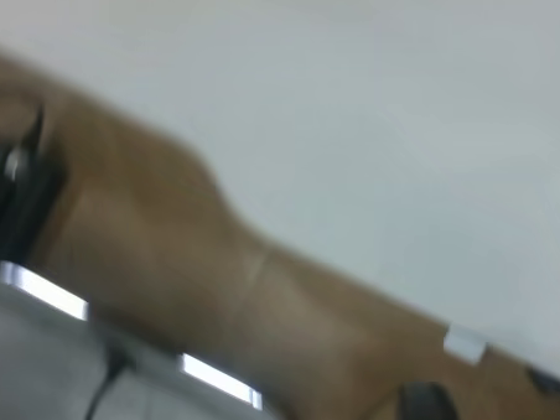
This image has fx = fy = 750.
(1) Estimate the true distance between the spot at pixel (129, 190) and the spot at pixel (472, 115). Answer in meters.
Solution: Around 0.176 meters.
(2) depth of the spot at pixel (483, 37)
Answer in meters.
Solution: Around 0.379 meters.
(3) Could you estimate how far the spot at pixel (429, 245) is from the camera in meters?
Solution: Close to 0.371 meters.
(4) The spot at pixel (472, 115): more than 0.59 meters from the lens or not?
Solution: no
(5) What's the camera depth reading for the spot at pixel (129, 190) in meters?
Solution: 0.386 meters, roughly.
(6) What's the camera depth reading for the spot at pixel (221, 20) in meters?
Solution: Depth: 0.387 meters.
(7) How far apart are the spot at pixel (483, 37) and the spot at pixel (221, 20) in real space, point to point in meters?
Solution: approx 0.131 meters
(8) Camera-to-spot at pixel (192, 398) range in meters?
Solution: That's 0.375 meters.
